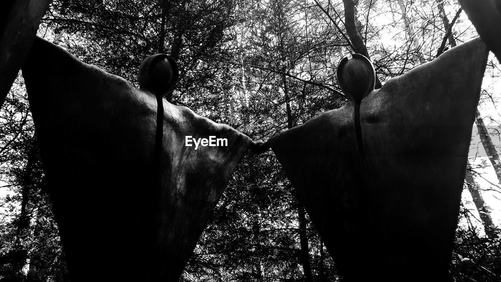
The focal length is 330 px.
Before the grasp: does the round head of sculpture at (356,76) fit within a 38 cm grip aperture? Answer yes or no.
Yes
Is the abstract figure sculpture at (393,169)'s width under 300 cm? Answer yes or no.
Yes
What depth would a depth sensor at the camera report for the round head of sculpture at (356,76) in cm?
252 cm
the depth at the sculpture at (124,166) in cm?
227 cm
